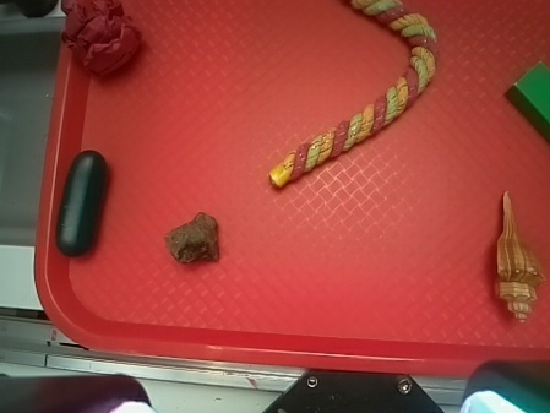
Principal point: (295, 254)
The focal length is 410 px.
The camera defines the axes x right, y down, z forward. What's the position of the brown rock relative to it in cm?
(-6.2, -1.1, 25.2)
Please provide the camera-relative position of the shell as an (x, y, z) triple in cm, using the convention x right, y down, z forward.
(14.1, 0.4, 25.4)
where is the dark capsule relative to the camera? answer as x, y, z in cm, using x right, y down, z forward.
(-14.1, -3.4, 26.3)
